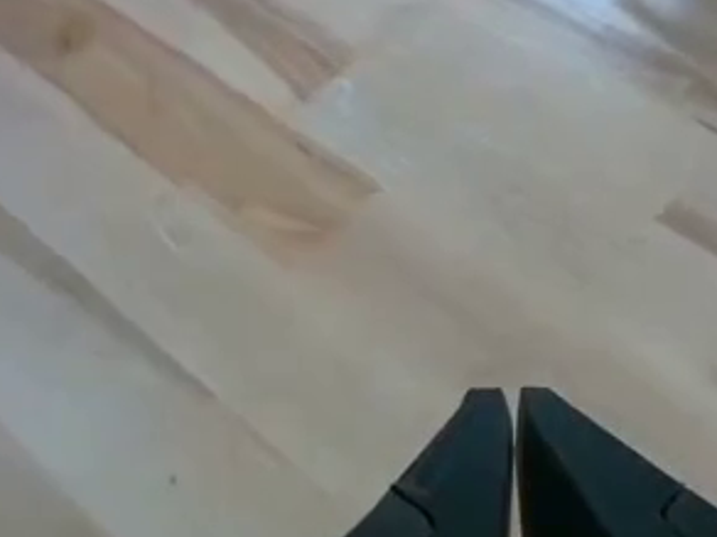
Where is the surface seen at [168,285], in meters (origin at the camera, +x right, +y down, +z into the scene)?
(-0.059, 0.006, 0.259)

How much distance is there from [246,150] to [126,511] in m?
0.127

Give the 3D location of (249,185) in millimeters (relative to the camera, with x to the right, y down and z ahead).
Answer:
(-36, -28, 278)

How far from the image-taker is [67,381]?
0.805ft

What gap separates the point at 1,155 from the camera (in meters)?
0.301

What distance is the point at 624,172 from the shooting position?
25.9cm

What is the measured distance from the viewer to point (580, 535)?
0.231ft

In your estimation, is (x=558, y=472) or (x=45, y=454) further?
(x=45, y=454)

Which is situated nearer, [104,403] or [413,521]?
[413,521]

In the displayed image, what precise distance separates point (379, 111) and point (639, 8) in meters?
0.109

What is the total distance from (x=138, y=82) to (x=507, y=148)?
0.464ft

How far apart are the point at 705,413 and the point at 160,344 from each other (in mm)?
161

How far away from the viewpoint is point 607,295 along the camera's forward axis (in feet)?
0.777

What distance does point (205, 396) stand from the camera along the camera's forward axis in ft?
0.779

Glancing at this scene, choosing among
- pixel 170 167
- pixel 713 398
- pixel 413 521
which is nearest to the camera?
pixel 413 521

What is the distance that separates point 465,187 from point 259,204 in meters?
0.069

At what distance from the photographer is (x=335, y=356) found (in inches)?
9.41

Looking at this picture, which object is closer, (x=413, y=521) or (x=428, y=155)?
(x=413, y=521)

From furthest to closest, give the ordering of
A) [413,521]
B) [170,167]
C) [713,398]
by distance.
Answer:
[170,167]
[713,398]
[413,521]

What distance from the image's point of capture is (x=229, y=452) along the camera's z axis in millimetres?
227

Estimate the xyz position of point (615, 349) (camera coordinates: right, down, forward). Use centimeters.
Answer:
(7.6, 2.4, 22.7)

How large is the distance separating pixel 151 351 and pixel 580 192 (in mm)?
144

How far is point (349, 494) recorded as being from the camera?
0.708 feet
